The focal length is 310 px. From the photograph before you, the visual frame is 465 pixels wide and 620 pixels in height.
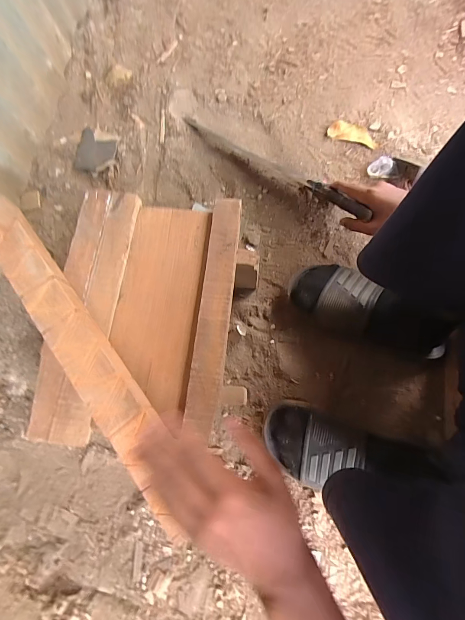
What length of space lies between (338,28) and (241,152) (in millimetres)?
425

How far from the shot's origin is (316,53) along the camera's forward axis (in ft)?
2.313

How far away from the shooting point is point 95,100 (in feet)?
2.180

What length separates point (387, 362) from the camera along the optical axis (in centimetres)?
49.8

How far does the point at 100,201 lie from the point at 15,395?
35.2cm

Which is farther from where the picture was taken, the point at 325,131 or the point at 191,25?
the point at 191,25

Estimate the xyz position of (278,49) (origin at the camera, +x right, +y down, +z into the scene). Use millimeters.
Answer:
(107, -604, 714)

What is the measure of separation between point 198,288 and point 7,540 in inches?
18.63

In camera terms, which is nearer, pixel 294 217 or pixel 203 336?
pixel 203 336

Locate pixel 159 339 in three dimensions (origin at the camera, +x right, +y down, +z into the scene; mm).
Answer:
(-99, 40, 420)

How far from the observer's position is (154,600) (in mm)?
430

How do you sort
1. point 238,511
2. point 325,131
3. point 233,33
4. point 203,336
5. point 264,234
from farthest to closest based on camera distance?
point 233,33, point 325,131, point 264,234, point 203,336, point 238,511

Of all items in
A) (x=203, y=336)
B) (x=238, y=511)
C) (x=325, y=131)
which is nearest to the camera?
(x=238, y=511)

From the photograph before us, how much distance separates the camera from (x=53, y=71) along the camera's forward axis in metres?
0.629

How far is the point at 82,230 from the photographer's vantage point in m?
0.454

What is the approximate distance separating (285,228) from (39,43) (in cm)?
59.8

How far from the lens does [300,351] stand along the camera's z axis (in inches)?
19.95

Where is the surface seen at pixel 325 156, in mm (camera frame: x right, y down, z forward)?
(189, -311, 625)

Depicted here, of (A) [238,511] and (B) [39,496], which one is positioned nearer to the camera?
(A) [238,511]

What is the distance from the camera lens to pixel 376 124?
63.8 centimetres

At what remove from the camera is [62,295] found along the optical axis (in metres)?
0.385

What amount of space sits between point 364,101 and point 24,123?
2.254 ft

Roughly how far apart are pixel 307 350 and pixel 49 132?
0.680m
